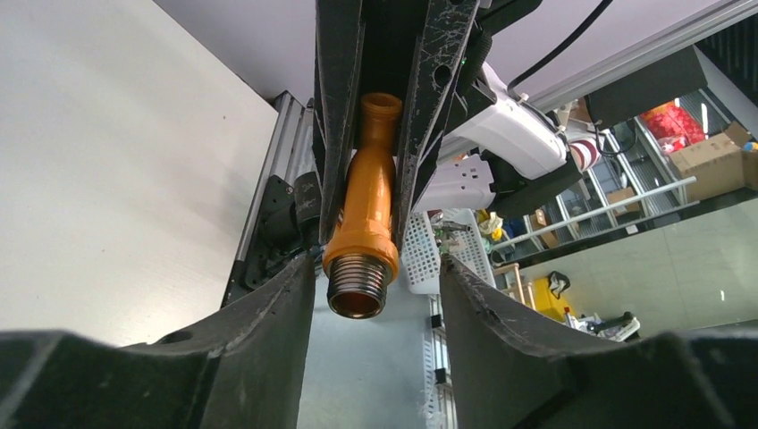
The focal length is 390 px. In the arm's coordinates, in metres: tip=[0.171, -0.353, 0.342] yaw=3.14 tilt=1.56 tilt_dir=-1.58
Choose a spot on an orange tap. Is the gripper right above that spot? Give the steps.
Orange tap: at (361, 265)
Where the gripper would land: (49, 397)
Error right in the picture ≈ -0.016 m (as if seen from straight overhead; perspective puts the point's pixel right of the landing spot)
Error up in the picture ≈ -0.012 m (as if seen from straight overhead; perspective puts the point's pixel above the landing spot)
Picture right, in the arm's axes = (cos(yaw), sin(yaw)) = (cos(3.14), sin(3.14)) = (-1.000, 0.002)
Picture up, in the arm's axes = (-sin(yaw), cos(yaw)) = (-0.002, -1.000)
Move = error right × picture right + error up × picture up = -0.016 × (-1.000, 0.002) + (-0.012) × (-0.002, -1.000) = (0.016, 0.012) m
Goal = tip + move = (0.171, -0.353) + (0.016, 0.012) = (0.187, -0.341) m
Distance to move = √(0.016² + 0.012²) = 0.02000 m
Lined up (within 0.02 m)? 0.02000 ≥ 0.02, so no
